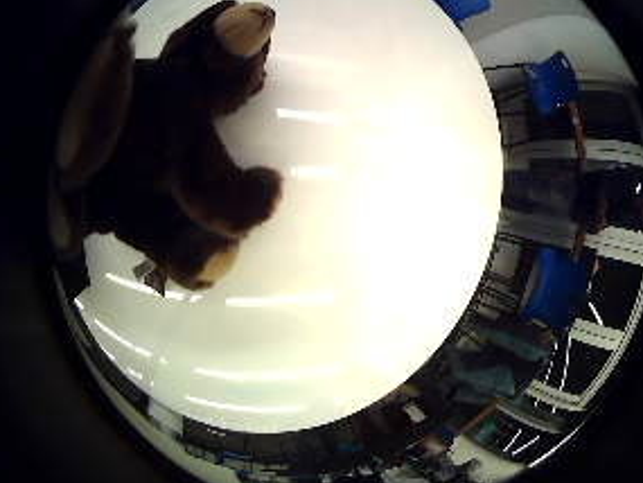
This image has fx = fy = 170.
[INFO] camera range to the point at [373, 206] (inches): 5.7
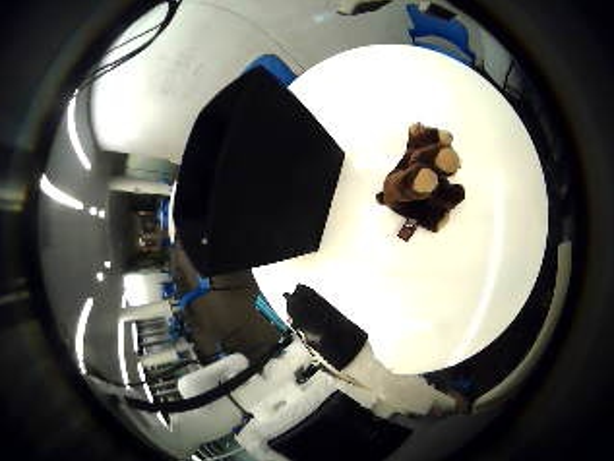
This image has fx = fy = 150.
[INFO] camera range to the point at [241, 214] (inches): 6.5
